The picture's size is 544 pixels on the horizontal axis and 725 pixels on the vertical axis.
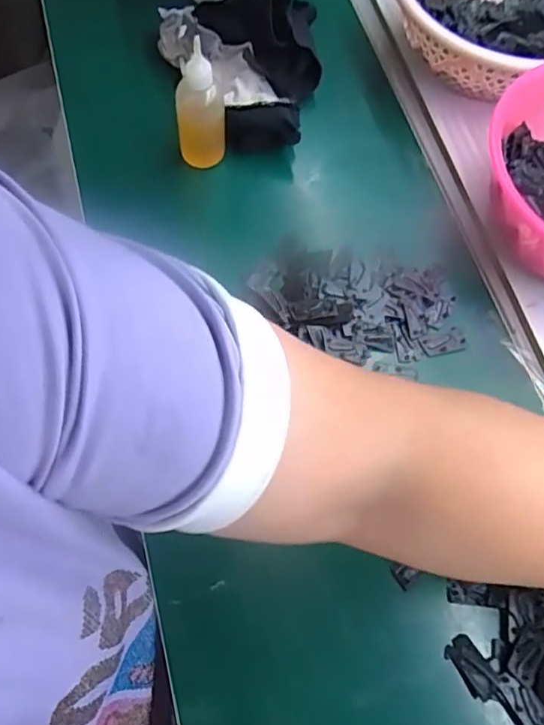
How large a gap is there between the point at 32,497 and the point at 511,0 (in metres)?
0.612

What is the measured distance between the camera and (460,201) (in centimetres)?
51.9

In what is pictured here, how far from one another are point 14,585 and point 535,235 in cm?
38.3

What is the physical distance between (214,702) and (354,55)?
0.542 meters

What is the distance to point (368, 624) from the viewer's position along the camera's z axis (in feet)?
1.199

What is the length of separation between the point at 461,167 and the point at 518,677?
40.1 cm

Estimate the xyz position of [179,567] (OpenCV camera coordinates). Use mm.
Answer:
(-62, 135, 365)

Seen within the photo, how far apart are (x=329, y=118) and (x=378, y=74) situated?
0.216 ft

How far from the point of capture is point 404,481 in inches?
8.98

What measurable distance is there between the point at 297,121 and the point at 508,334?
0.803 ft

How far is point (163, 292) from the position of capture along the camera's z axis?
7.76 inches

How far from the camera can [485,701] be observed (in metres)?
0.348

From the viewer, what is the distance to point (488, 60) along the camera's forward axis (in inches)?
18.06

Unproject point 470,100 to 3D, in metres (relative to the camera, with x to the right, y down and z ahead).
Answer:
(0.167, -0.225, 0.511)

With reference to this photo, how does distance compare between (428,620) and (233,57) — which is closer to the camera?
(428,620)

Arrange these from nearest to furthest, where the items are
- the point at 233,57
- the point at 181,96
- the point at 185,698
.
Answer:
the point at 185,698
the point at 181,96
the point at 233,57

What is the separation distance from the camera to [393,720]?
13.48 inches

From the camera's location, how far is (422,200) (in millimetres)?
523

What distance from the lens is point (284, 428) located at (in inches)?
8.21

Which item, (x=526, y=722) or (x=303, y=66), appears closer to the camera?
(x=526, y=722)

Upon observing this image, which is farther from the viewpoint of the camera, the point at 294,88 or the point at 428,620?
the point at 294,88

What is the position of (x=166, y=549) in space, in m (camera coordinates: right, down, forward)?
(-0.071, 0.123, 0.365)

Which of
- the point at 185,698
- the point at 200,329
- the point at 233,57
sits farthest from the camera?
the point at 233,57
